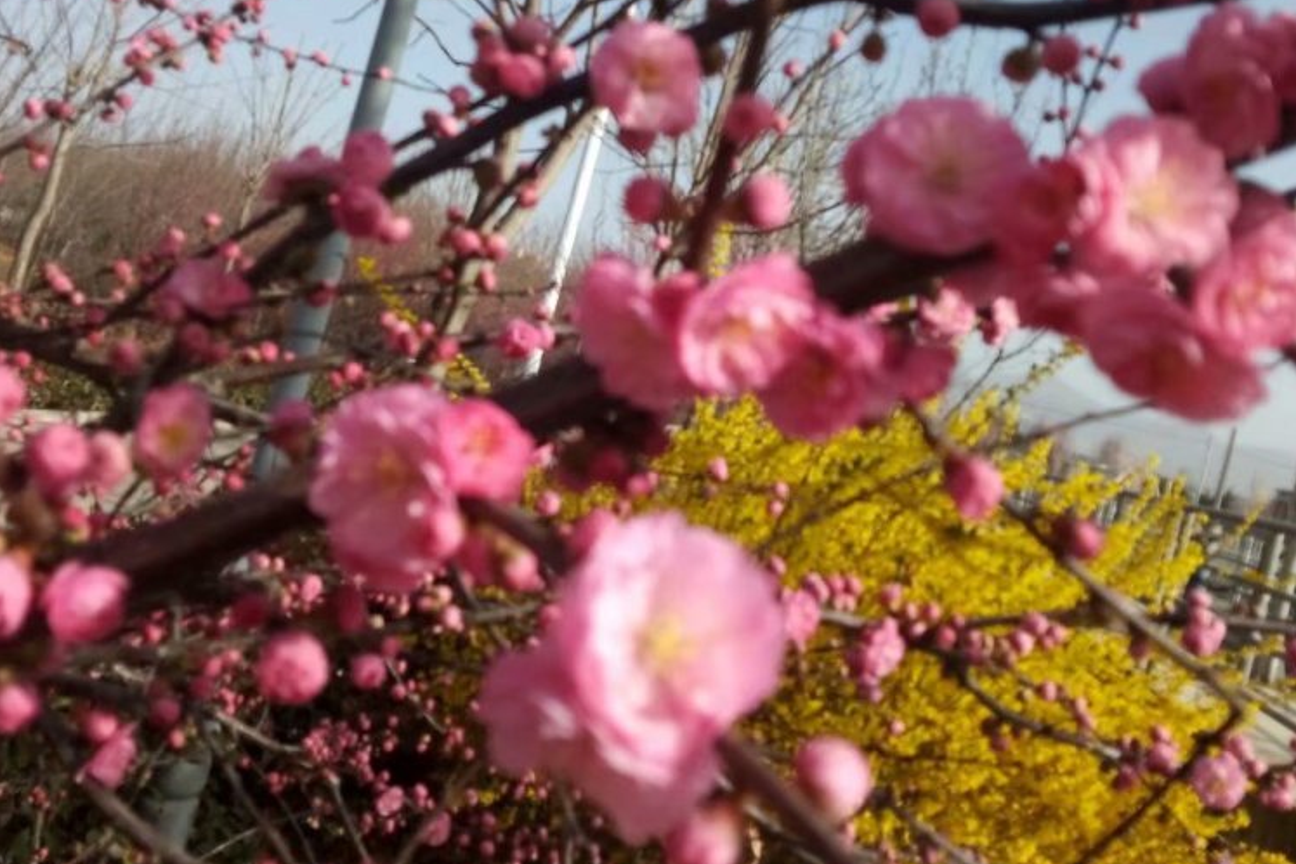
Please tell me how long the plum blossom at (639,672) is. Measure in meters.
That's around 0.027 metres.

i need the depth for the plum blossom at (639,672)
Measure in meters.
Somewhere near 0.132 metres.

